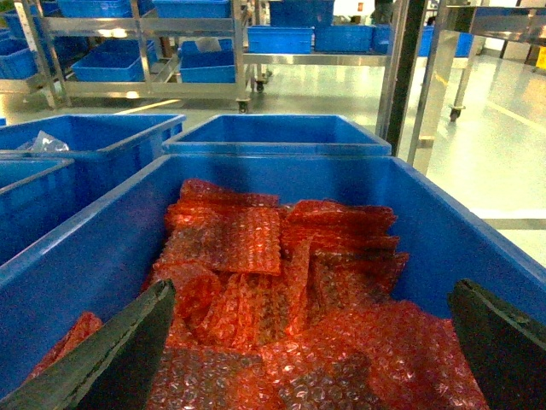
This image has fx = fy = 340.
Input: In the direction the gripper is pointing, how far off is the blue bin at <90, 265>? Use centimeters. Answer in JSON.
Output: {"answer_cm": 14}
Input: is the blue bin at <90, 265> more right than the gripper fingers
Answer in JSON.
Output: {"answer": false}
